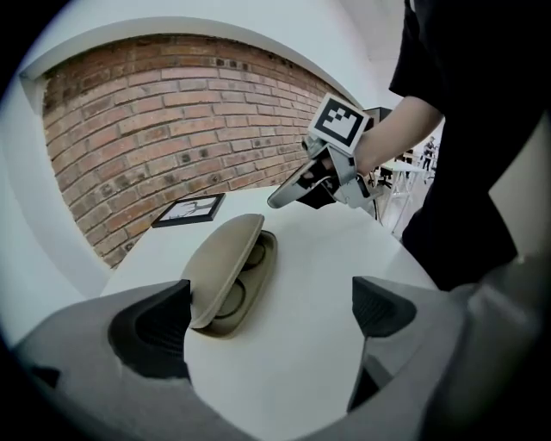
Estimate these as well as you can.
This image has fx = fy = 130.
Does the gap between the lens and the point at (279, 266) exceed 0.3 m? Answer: Nope.
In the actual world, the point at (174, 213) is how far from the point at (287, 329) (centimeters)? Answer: About 41.5 cm.
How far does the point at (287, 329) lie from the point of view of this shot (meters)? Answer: About 0.116 m.
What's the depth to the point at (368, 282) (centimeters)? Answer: About 6.3 cm.
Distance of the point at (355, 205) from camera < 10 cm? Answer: Nope.
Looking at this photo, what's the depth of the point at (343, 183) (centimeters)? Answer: About 16.4 cm.
